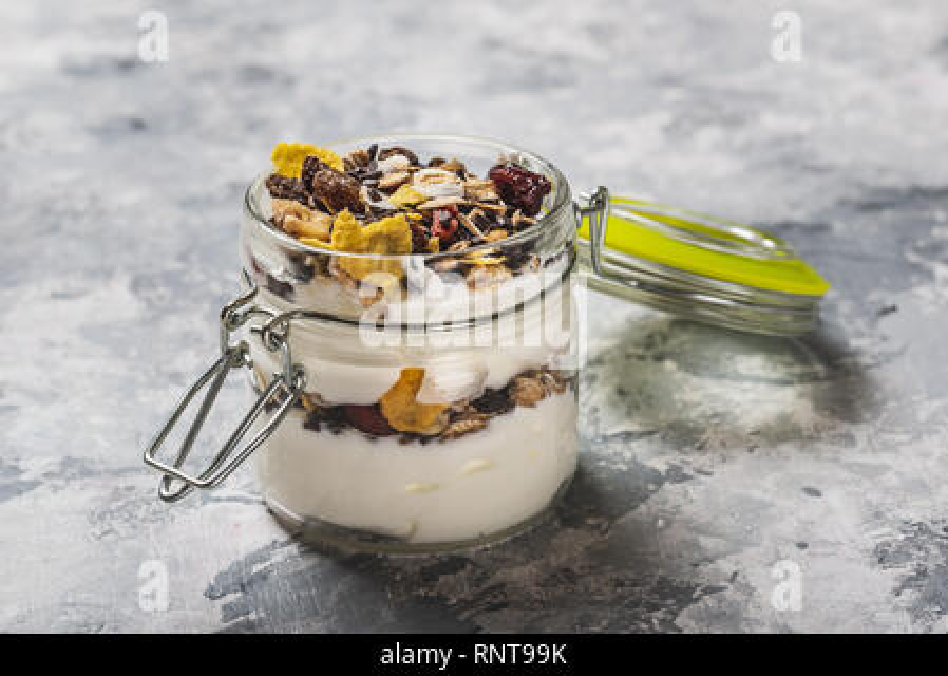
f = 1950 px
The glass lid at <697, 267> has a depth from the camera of 55.7 cm.
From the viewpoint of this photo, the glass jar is 46.0 cm away.
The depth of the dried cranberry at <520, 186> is 48.9 cm.
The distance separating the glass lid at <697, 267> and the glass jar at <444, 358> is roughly 12.2 cm.
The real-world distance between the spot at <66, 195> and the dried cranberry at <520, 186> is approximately 24.4 cm.
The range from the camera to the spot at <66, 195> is 67.8 cm.
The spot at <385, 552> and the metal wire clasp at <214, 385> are 5.9 cm apart.
